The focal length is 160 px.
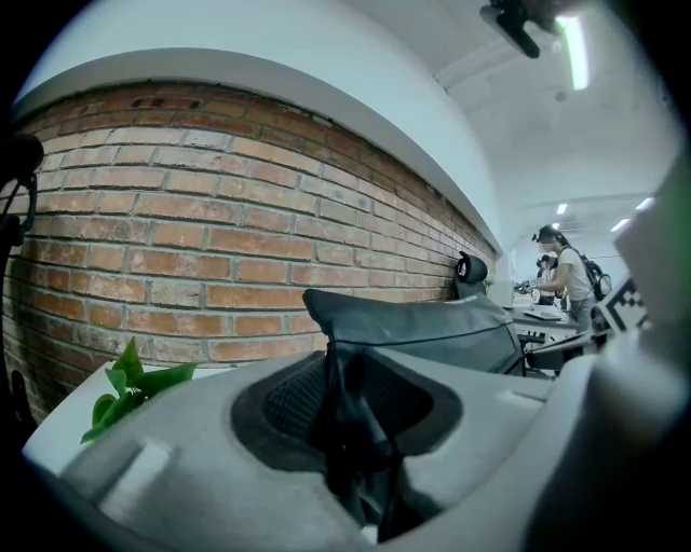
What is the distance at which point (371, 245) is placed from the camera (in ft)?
1.637

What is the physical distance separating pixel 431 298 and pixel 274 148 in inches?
31.83

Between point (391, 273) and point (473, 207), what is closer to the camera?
point (391, 273)

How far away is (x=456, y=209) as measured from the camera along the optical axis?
91.6 centimetres

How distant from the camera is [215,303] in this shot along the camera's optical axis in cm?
27.4

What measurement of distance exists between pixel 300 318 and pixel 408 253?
457 mm

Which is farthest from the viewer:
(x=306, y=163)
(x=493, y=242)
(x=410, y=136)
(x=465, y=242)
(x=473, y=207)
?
(x=493, y=242)

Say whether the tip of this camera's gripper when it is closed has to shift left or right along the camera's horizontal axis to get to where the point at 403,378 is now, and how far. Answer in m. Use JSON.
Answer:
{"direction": "right", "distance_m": 0.017}

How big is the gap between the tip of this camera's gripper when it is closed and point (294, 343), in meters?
0.308

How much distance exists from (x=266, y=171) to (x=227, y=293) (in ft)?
0.940

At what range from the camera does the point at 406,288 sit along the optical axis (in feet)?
1.958

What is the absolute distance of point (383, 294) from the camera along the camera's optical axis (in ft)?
1.730

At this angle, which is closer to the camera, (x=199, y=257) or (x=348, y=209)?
(x=199, y=257)

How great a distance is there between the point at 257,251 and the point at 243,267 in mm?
45

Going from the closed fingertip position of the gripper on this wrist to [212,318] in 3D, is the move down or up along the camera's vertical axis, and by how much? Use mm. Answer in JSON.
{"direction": "down", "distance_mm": 37}

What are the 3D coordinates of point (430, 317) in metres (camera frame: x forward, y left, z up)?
(0.140, -0.077, -0.041)

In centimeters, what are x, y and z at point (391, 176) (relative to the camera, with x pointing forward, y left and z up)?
(55.7, -16.9, 37.2)

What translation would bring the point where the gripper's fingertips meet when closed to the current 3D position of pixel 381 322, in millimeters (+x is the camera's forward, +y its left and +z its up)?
(11, -19, 16)

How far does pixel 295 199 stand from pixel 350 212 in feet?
0.528

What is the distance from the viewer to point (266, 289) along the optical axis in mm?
332

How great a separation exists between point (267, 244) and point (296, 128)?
1.113 ft

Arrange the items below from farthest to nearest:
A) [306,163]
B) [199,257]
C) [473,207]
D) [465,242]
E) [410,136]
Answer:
[465,242], [473,207], [410,136], [306,163], [199,257]

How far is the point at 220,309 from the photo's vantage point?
10.98 inches

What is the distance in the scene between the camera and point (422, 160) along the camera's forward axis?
1.666 feet

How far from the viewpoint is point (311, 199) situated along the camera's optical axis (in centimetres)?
38.8

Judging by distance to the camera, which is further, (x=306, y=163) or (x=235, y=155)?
(x=306, y=163)

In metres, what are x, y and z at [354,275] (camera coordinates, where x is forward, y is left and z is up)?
(0.462, -0.022, -0.005)
